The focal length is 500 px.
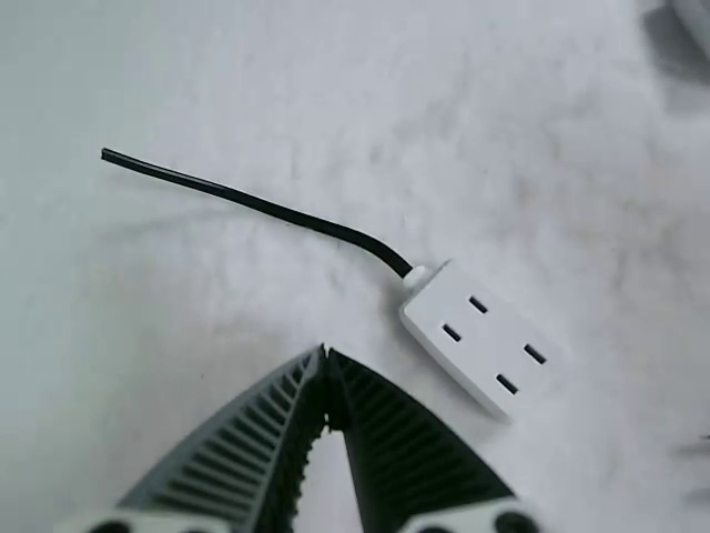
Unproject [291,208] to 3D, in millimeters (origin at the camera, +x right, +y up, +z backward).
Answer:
(-26, 24, -202)

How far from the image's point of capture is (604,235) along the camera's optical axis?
17.4 centimetres

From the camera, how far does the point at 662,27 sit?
0.640 feet

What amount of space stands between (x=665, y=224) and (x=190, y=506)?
0.168 meters

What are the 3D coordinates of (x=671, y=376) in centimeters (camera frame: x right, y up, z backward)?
(9.8, -3.4, -15.5)

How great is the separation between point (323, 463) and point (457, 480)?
0.091 m

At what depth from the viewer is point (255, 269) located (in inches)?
7.72

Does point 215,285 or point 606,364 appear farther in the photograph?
point 215,285

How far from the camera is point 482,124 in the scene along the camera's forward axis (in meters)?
0.197

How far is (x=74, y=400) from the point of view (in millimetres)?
193

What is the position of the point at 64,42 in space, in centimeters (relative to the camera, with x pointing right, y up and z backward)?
(-15.1, 11.6, -26.1)

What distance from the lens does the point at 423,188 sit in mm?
193

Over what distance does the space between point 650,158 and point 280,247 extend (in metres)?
0.139

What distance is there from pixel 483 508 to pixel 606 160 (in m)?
0.147

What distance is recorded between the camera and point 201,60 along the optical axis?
0.238m

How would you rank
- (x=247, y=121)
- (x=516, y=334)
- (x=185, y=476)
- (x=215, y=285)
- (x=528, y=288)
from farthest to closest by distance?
(x=247, y=121)
(x=215, y=285)
(x=528, y=288)
(x=516, y=334)
(x=185, y=476)

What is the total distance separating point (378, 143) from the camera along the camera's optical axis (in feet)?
0.668

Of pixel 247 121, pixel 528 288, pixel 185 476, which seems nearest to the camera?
pixel 185 476

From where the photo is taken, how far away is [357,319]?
0.181 m

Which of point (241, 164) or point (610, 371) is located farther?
point (241, 164)

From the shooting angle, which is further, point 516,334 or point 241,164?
point 241,164

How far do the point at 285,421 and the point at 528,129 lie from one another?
0.149 metres

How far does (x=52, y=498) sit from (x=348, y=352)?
120 mm
